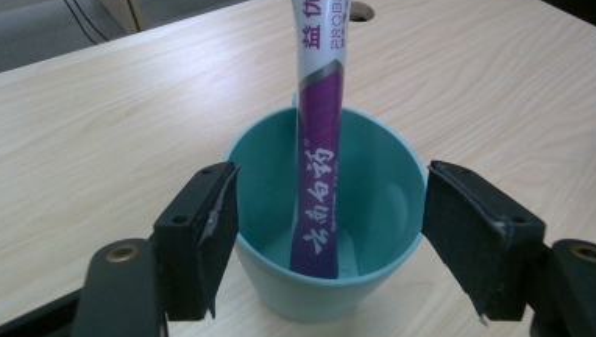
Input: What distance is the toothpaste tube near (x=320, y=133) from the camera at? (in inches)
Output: 5.2 in, roughly.
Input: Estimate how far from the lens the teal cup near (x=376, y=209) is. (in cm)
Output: I'd say 18.8 cm.
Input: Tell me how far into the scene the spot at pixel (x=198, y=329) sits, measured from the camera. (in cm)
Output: Roughly 19.3 cm from the viewpoint.
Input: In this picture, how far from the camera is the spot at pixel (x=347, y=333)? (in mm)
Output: The camera is 198 mm from the spot at pixel (x=347, y=333).
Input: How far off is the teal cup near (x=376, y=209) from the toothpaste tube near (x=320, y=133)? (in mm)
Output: Estimated: 76 mm.
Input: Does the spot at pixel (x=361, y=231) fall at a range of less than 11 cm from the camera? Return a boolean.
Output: false
